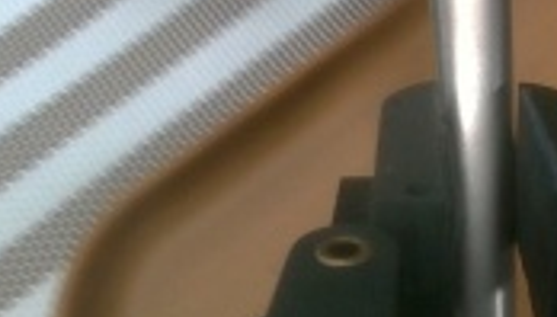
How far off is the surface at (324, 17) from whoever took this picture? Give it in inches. 6.5 in
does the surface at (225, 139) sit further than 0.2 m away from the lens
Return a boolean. false
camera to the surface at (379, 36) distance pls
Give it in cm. 15.4 cm
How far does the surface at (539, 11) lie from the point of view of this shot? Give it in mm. 154 mm
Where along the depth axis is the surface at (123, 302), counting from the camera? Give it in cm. 15.3 cm
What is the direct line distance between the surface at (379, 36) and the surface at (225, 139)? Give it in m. 0.041 m
